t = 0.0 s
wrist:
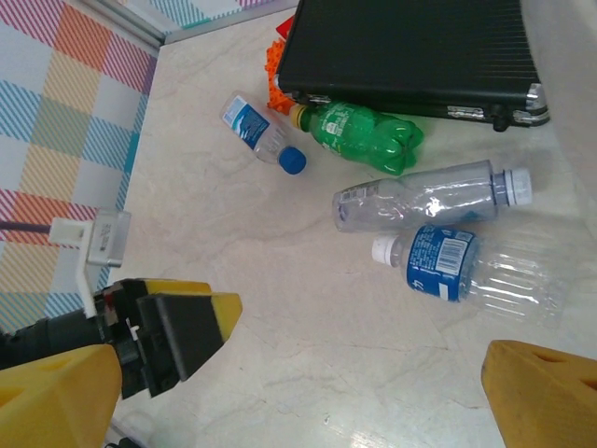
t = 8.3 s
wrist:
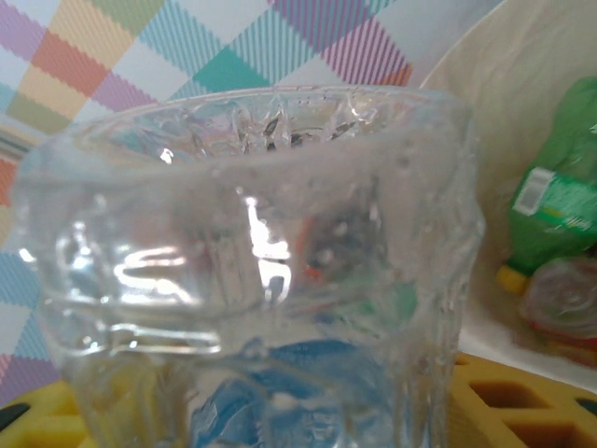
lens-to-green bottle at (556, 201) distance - 246 millimetres
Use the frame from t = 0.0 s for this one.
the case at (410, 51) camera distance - 353 millimetres
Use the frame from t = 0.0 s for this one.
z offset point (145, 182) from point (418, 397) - 334 millimetres
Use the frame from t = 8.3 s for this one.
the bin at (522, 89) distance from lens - 311 millimetres
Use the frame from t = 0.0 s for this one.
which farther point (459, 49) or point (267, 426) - point (267, 426)
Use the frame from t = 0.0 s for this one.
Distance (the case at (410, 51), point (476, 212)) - 167 millimetres
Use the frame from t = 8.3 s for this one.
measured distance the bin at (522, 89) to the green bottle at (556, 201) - 121 millimetres
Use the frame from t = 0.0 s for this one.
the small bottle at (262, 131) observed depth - 460 millimetres
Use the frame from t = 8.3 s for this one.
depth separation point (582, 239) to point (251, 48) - 246 millimetres
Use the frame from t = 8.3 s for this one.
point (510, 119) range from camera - 331 millimetres
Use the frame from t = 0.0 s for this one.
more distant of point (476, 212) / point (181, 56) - point (181, 56)
